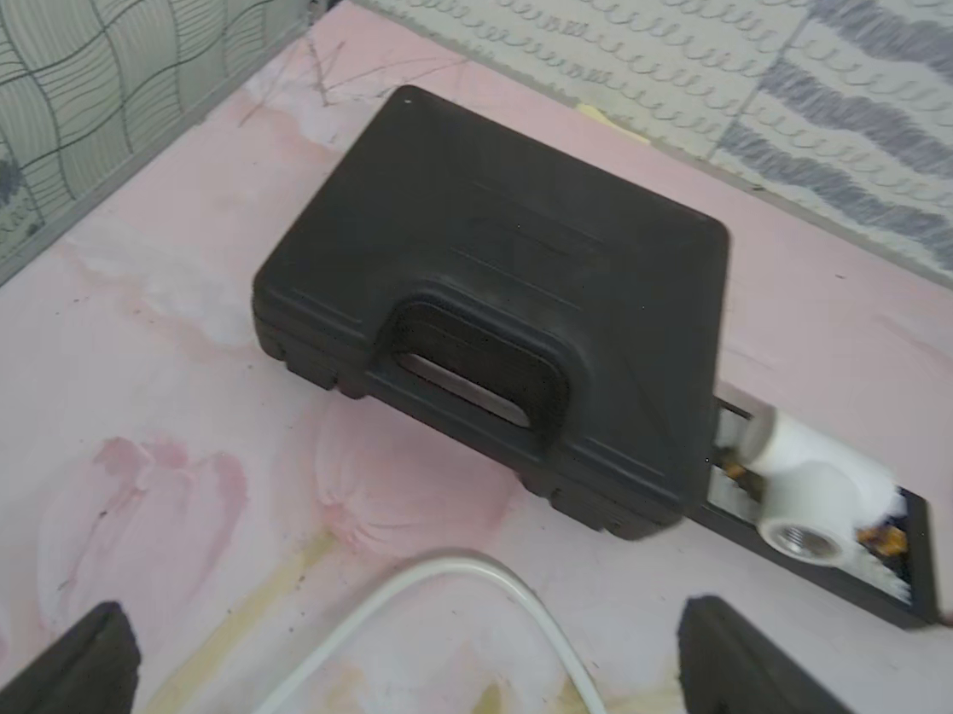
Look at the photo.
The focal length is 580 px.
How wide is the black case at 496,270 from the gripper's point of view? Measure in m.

The physical width of the black case at 496,270 comes out to 0.226 m.

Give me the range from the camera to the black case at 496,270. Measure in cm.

The black case at 496,270 is at a depth of 29.8 cm.

